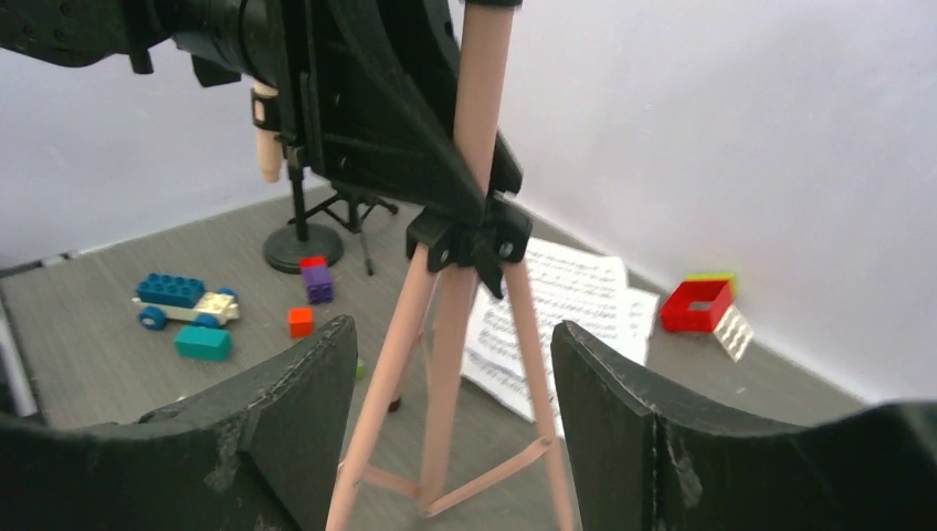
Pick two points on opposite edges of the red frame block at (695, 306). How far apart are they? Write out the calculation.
Actual size ≈ 8.6 cm
Endpoints: (662, 306), (730, 306)
Apparent size = 730 - 662 = 68 px
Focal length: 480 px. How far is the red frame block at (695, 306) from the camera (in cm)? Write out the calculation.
Distance from the camera = focal length · actual size / apparent size = 480 · 8.6 / 68 = 60.7 cm
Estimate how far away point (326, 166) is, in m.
0.218
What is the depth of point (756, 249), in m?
0.627
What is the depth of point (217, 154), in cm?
77.7
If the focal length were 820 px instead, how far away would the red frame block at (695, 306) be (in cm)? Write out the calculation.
Distance from the camera = focal length · actual size / apparent size = 820 · 8.6 / 68 = 103.7 cm
